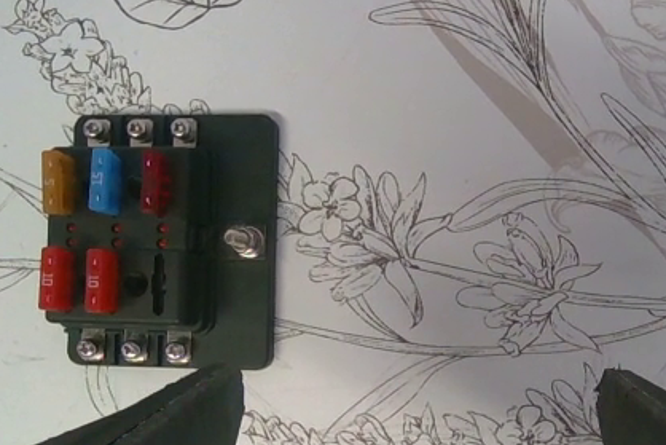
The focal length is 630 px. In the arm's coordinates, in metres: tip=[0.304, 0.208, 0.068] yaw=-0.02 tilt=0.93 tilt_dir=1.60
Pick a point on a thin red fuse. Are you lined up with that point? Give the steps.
Thin red fuse: at (102, 262)
Where the gripper would land if it went straight down: (423, 369)
Offset right in the picture ≈ -0.094 m
Offset up in the picture ≈ 0.032 m
Picture right, in the arm's axes = (cos(yaw), sin(yaw)) = (cos(-0.02), sin(-0.02)) = (1.000, -0.020)
Picture up, in the arm's axes = (-sin(yaw), cos(yaw)) = (0.020, 1.000)
Move = offset right × picture right + offset up × picture up = -0.094 × (1.000, -0.020) + 0.032 × (0.020, 1.000) = (-0.093, 0.034) m
New position = tip + move = (0.304, 0.208) + (-0.093, 0.034) = (0.211, 0.242) m
Length of the move = √((-0.093)² + 0.034²) = 0.099 m
Lined up (within 0.02 m)? 0.099 ≥ 0.02, so no
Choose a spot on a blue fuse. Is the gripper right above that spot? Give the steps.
Blue fuse: at (107, 168)
Where the gripper would land if it went straight down: (423, 369)
Offset right in the picture ≈ -0.093 m
Offset up in the picture ≈ 0.061 m
Picture right, in the arm's axes = (cos(yaw), sin(yaw)) = (cos(-0.02), sin(-0.02)) = (1.000, -0.020)
Picture up, in the arm's axes = (-sin(yaw), cos(yaw)) = (0.020, 1.000)
Move = offset right × picture right + offset up × picture up = -0.093 × (1.000, -0.020) + 0.061 × (0.020, 1.000) = (-0.092, 0.063) m
New position = tip + move = (0.304, 0.208) + (-0.092, 0.063) = (0.212, 0.271) m
Length of the move = √((-0.092)² + 0.063²) = 0.112 m
Lined up (within 0.02 m)? 0.112 ≥ 0.02, so no
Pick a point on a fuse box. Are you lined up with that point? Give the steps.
Fuse box: at (160, 203)
Where the gripper would land if it went straight down: (423, 369)
Offset right in the picture ≈ -0.078 m
Offset up in the picture ≈ 0.050 m
Picture right, in the arm's axes = (cos(yaw), sin(yaw)) = (cos(-0.02), sin(-0.02)) = (1.000, -0.020)
Picture up, in the arm's axes = (-sin(yaw), cos(yaw)) = (0.020, 1.000)
Move = offset right × picture right + offset up × picture up = -0.078 × (1.000, -0.020) + 0.050 × (0.020, 1.000) = (-0.077, 0.052) m
New position = tip + move = (0.304, 0.208) + (-0.077, 0.052) = (0.227, 0.260) m
Length of the move = √((-0.077)² + 0.052²) = 0.093 m
Lined up (within 0.02 m)? 0.093 ≥ 0.02, so no
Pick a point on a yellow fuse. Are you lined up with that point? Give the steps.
Yellow fuse: at (58, 166)
Where the gripper would land if it went straight down: (423, 369)
Offset right in the picture ≈ -0.108 m
Offset up in the picture ≈ 0.062 m
Picture right, in the arm's axes = (cos(yaw), sin(yaw)) = (cos(-0.02), sin(-0.02)) = (1.000, -0.020)
Picture up, in the arm's axes = (-sin(yaw), cos(yaw)) = (0.020, 1.000)
Move = offset right × picture right + offset up × picture up = -0.108 × (1.000, -0.020) + 0.062 × (0.020, 1.000) = (-0.107, 0.064) m
New position = tip + move = (0.304, 0.208) + (-0.107, 0.064) = (0.197, 0.272) m
Length of the move = √((-0.107)² + 0.064²) = 0.125 m
Lined up (within 0.02 m)? 0.125 ≥ 0.02, so no
